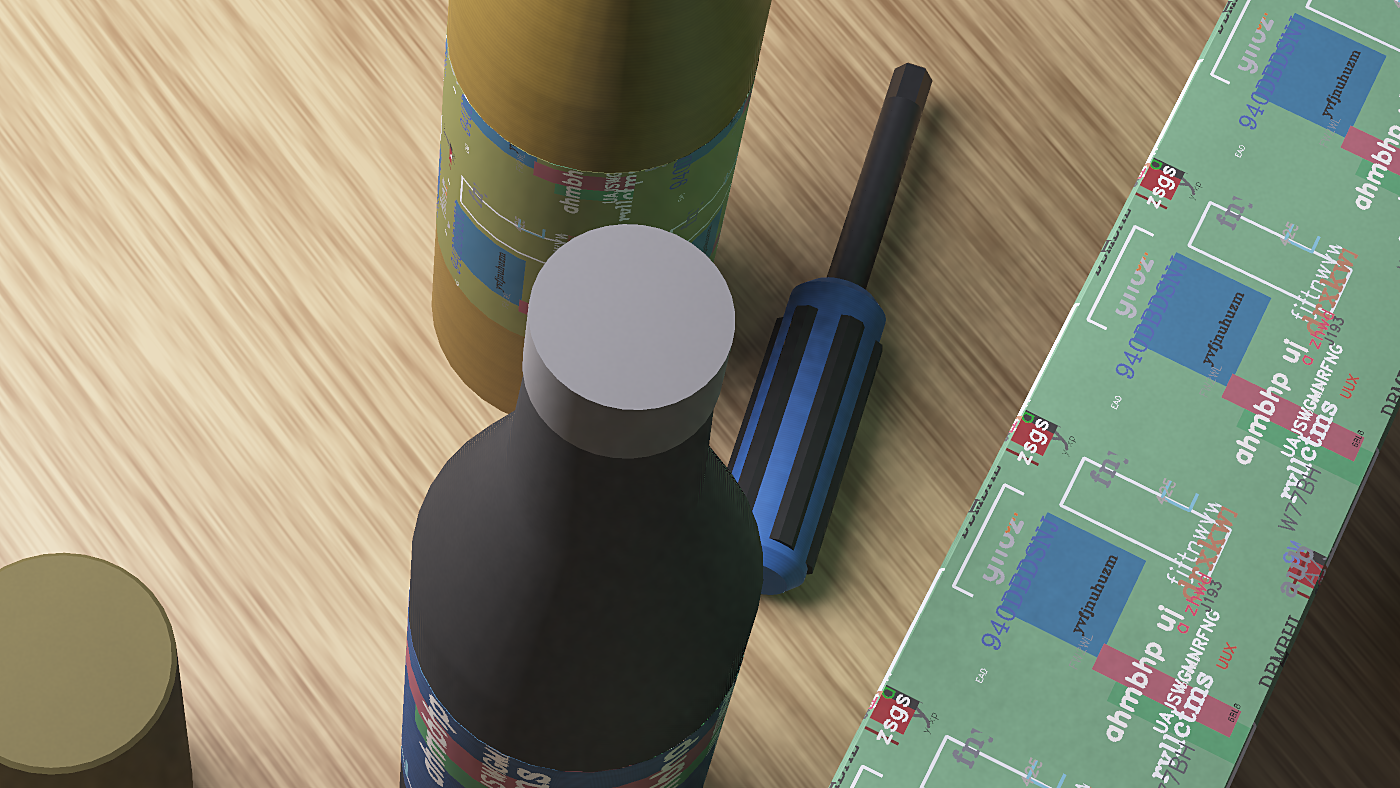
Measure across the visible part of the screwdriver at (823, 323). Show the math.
Real size ≈ 2.1 cm
Opposite edges: (785, 312), (878, 341)
Size in the image = √((878 - 785)² + (341 - 312)²) = 97 px
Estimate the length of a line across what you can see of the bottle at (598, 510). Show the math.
Real size ≈ 5.6 cm
Opposite edges: (423, 501), (754, 518)
Size in the image = √((754 - 423)² + (518 - 501)²) = 331 px
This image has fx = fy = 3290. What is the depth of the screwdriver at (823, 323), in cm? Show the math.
Distance from the camera = focal length × real size / size in the image = 3290 × 2.1 / 97 = 71.2 cm
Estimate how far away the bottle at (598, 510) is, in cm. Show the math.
Distance from the camera = focal length × real size / size in the image = 3290 × 5.6 / 331 = 55.7 cm
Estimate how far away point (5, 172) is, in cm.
73.4
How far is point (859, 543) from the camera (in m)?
0.716
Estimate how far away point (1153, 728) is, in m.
0.499
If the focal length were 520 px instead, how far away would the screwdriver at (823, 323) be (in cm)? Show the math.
Distance from the camera = focal length × real size / size in the image = 520 × 2.1 / 97 = 11.3 cm
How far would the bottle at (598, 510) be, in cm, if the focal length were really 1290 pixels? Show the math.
Distance from the camera = focal length × real size / size in the image = 1290 × 5.6 / 331 = 21.8 cm
